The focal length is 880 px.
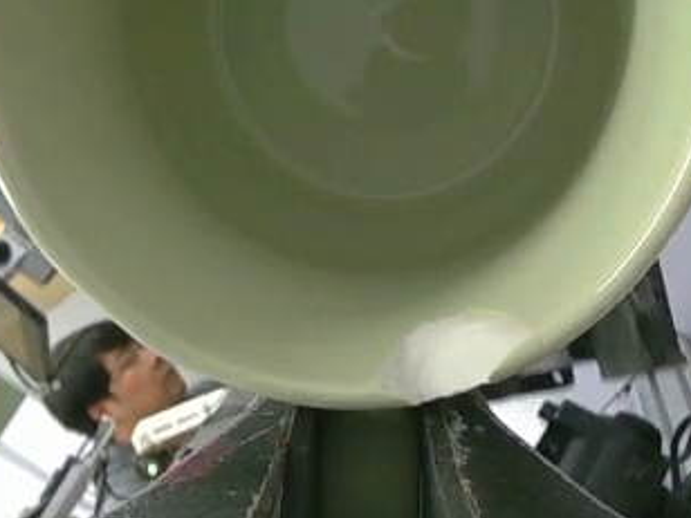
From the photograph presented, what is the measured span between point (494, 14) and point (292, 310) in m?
0.055

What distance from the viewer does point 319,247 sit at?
13.4 cm

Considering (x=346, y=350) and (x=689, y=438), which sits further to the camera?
(x=689, y=438)

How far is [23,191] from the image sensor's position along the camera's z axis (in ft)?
0.343

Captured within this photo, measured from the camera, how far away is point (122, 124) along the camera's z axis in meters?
0.126

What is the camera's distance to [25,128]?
0.108 metres

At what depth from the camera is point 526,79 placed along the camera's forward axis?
0.133m

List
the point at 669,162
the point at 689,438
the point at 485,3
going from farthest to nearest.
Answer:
the point at 689,438 > the point at 485,3 > the point at 669,162

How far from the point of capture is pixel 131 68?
0.424 ft

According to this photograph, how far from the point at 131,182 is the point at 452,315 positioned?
48mm

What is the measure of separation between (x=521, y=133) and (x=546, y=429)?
0.442 metres

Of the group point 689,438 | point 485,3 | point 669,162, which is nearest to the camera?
point 669,162

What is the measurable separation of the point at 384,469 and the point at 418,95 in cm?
5.8

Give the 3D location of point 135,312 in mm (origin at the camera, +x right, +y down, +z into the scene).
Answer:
(-25, 6, 106)

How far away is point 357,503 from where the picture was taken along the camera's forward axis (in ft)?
0.378

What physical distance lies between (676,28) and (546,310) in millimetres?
37

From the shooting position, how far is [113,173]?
4.75 inches

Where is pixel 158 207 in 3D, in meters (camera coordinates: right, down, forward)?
(-0.026, -0.007, 0.125)

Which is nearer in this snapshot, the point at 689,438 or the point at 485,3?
the point at 485,3

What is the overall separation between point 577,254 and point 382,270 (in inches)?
1.26

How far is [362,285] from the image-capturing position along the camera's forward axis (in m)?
0.127

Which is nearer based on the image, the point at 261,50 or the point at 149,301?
the point at 149,301

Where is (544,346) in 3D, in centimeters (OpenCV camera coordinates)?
(2.4, 1.0, 10.3)
